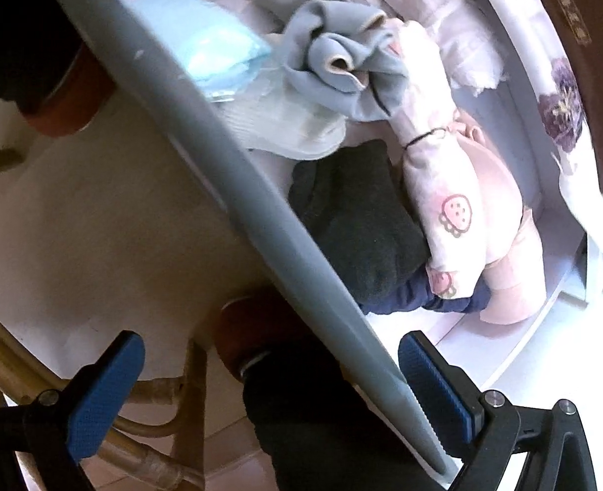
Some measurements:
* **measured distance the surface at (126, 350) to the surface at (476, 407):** 4.3 in
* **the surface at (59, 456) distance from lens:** 1.5 in
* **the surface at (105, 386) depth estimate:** 2.7 in
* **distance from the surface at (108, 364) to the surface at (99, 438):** 1.0 in
